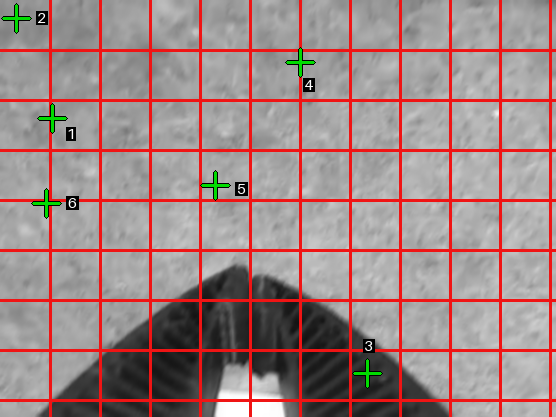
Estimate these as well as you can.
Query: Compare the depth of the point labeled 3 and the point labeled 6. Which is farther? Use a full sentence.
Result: Of the point labeled 3 and the point labeled 6, the camera is farther from the point labeled 6.
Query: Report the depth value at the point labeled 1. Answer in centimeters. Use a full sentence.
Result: Measured from the camera, the point labeled 1 is 19.1 centimeters away.
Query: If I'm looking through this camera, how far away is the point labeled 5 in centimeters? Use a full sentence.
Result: From the viewpoint of this photo, the point labeled 5 is 19.9 centimeters away.
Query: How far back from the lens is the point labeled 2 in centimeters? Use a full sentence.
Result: The range from the camera to the point labeled 2 is 17.6 centimeters.
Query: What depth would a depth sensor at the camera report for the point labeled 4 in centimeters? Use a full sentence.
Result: The camera is separated from the point labeled 4 by 17.8 centimeters.
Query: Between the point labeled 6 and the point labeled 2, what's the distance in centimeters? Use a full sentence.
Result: Taking depth into account, the point labeled 6 and the point labeled 2 are 6.1 centimeters apart.
